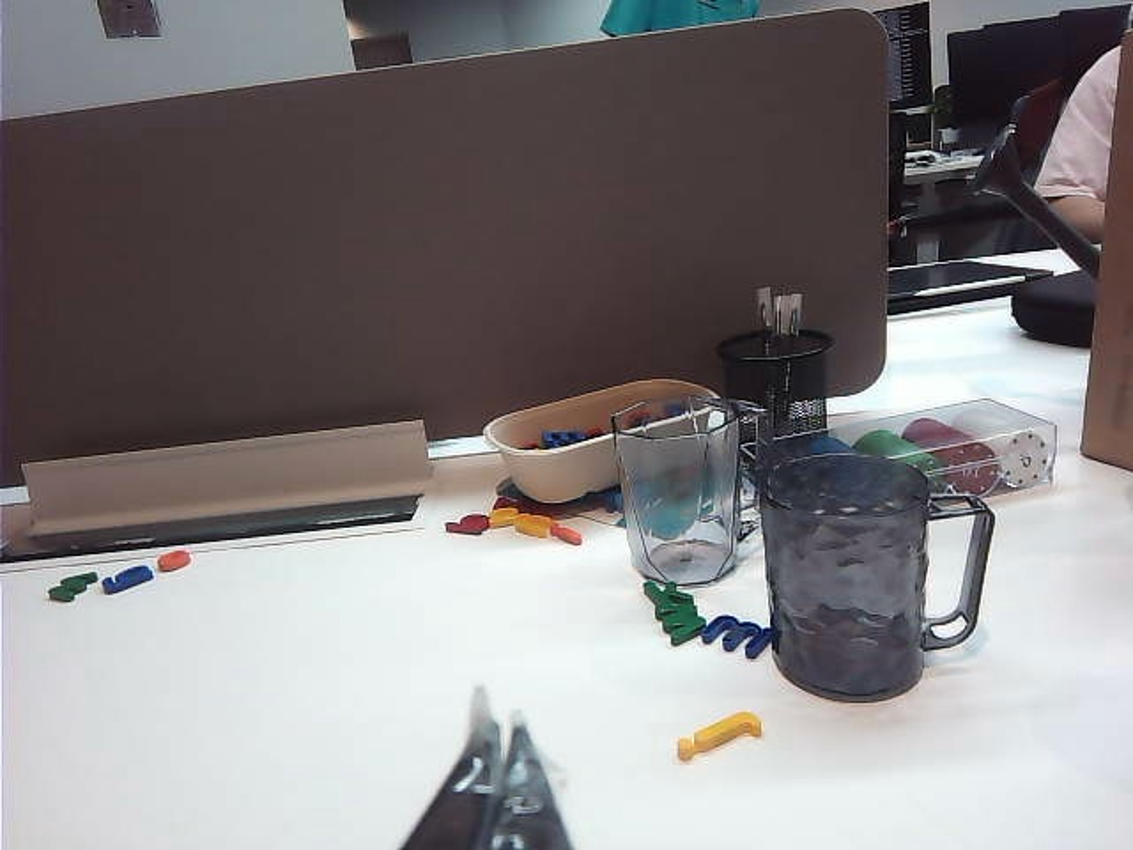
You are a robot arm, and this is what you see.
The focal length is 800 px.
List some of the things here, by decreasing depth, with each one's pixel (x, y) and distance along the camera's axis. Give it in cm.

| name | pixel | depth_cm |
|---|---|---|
| brown desk divider | [454, 247] | 69.3 |
| black mesh pen holder | [783, 374] | 62.6 |
| beige plastic bowl | [565, 475] | 59.2 |
| clear plastic box | [981, 447] | 55.2 |
| clear glass mug | [678, 459] | 47.1 |
| dark gray plastic mug | [845, 533] | 35.7 |

